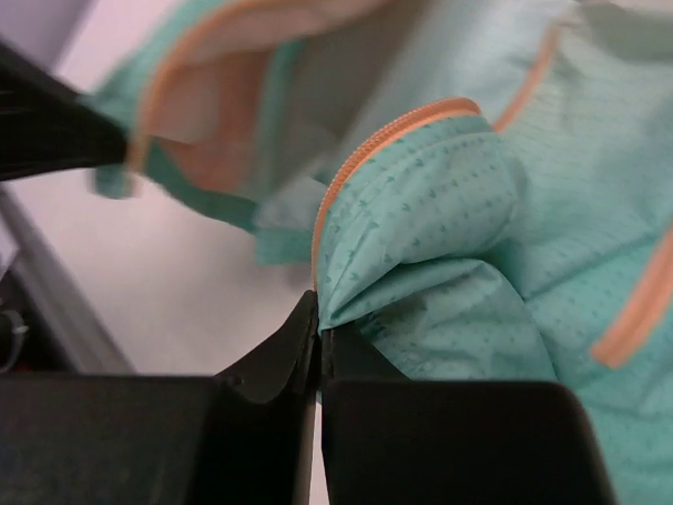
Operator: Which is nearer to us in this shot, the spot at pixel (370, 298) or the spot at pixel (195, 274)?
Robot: spot at pixel (370, 298)
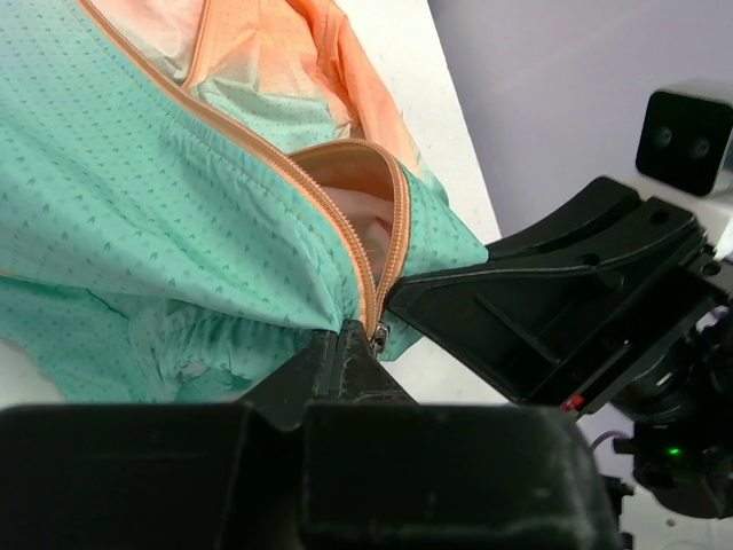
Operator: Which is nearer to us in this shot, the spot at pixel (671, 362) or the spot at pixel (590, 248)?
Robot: spot at pixel (590, 248)
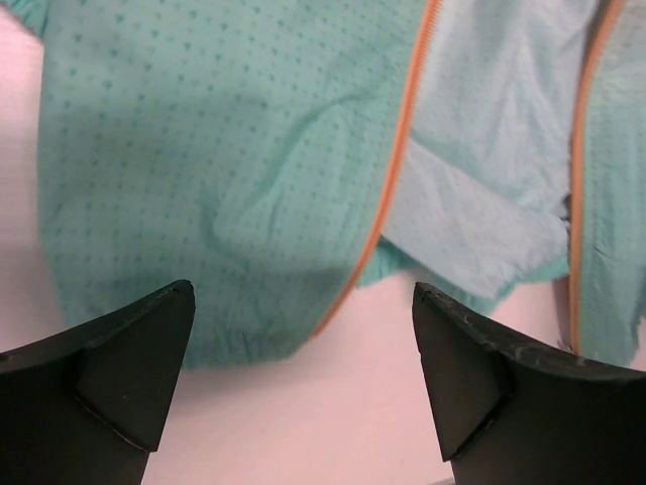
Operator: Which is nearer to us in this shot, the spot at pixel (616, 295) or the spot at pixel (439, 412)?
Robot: spot at pixel (439, 412)
